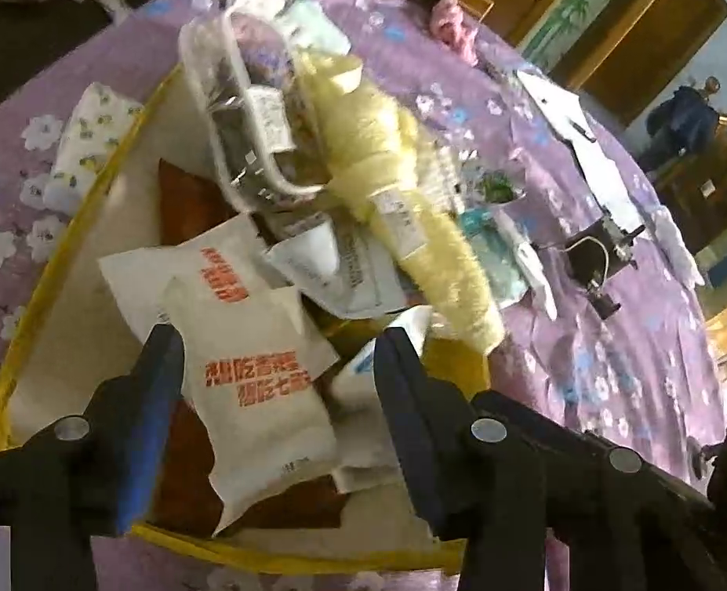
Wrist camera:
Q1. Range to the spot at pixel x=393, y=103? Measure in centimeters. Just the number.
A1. 23.6

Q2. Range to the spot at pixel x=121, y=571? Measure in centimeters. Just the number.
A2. 14.2

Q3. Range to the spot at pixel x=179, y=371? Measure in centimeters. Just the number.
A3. 11.0

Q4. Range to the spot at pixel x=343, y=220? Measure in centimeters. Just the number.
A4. 21.7

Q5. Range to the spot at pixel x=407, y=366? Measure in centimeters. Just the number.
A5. 10.6

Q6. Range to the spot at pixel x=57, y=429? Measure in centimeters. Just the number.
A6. 7.2

